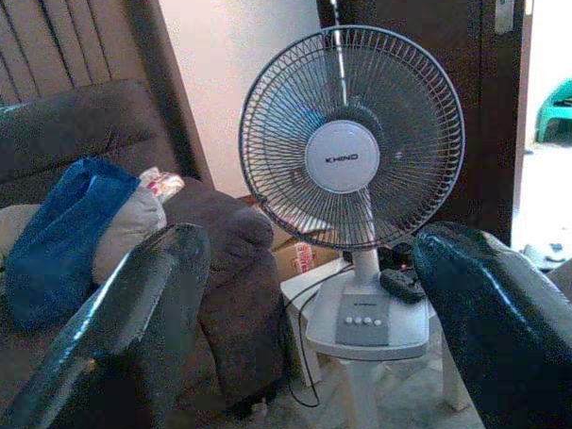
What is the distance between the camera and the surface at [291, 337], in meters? Estimated at 1.02 meters.
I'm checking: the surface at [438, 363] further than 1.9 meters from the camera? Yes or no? No
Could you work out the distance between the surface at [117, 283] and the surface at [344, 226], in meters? Roughly 0.59 meters.
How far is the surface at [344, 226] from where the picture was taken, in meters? The depth is 0.64 meters.
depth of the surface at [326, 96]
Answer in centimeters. I'd estimate 59 centimeters.
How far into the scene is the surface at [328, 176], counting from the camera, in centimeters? The depth is 54 centimeters.
